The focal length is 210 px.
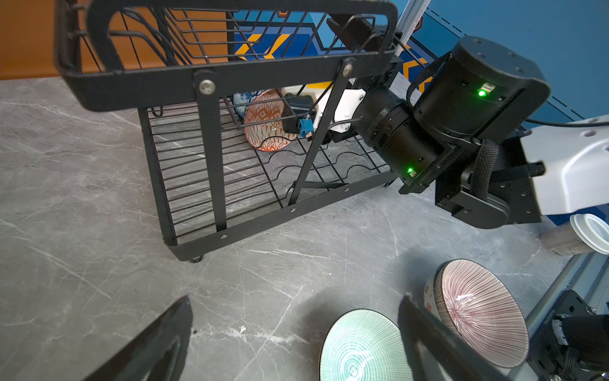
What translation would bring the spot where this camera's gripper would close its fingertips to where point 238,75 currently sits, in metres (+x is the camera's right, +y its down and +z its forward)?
(-0.032, -0.109, 0.025)

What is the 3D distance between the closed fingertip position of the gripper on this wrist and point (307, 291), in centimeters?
22.7

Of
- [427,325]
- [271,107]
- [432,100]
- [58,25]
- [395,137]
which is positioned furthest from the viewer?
[271,107]

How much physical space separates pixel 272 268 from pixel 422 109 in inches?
10.12

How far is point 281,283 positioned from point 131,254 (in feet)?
0.66

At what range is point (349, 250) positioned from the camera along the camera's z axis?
0.35 metres

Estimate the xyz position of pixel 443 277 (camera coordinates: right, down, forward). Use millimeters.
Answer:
(217, 125, 314)

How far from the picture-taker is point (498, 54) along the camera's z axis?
0.16 meters

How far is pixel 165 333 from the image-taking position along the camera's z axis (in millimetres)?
72

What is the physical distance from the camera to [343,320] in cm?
25.2

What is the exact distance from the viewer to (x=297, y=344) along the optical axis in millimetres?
269

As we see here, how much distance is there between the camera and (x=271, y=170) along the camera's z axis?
394mm

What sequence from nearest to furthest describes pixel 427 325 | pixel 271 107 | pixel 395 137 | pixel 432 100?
pixel 427 325 → pixel 432 100 → pixel 395 137 → pixel 271 107

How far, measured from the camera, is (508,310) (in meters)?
0.29

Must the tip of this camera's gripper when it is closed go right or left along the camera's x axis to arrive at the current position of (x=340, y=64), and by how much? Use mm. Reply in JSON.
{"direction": "right", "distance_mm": 31}

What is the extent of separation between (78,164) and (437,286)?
0.54 meters

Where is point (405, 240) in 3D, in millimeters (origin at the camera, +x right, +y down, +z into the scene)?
(196, 90, 384)

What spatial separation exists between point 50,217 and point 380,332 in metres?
0.45

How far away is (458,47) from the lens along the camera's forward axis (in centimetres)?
16.0

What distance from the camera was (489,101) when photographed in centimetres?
16.0

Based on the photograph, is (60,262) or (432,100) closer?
(432,100)

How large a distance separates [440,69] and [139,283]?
0.38 metres

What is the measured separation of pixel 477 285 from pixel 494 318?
1.57 inches

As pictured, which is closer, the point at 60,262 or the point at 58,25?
the point at 58,25

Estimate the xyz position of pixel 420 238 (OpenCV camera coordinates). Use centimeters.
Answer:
(23.0, 9.0, 39.4)

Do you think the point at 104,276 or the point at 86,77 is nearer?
the point at 86,77

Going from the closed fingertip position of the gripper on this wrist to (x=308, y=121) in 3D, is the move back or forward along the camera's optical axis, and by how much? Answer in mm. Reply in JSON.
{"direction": "forward", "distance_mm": 134}
